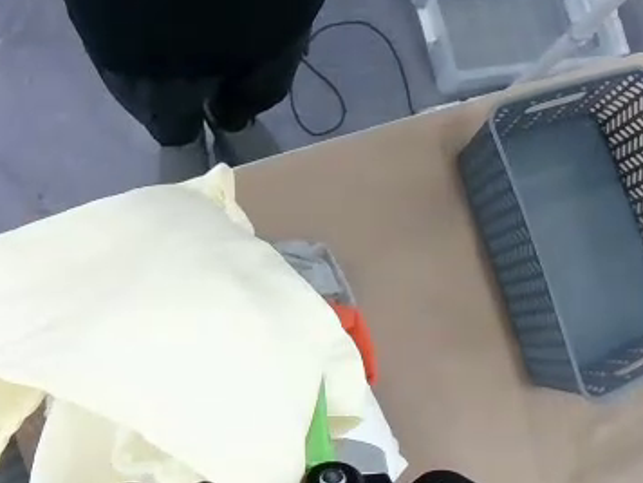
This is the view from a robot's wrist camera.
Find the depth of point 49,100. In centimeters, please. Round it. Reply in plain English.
The camera is separated from point 49,100 by 153 centimeters.

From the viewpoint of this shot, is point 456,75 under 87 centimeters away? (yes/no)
no

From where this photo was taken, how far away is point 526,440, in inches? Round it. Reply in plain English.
Point 526,440 has a depth from the camera of 27 inches.

